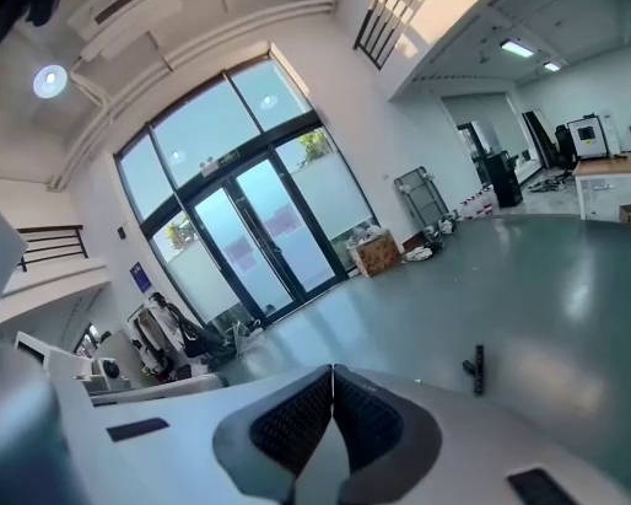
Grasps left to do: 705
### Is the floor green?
Yes, the floor is a greyish green.

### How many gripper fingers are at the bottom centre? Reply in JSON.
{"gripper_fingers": 2}

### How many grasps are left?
There are 705 grasps left to do.

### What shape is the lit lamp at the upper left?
Round.

### What's the camera's distance to the spot seen at (x=475, y=369)?
60 centimetres

### does the camera sit more than 200 centimetres from point (x=243, y=224)
Return a boolean.
true

### Of point (x=368, y=218) and point (x=496, y=235), which sits deeper in the scene?
point (x=368, y=218)

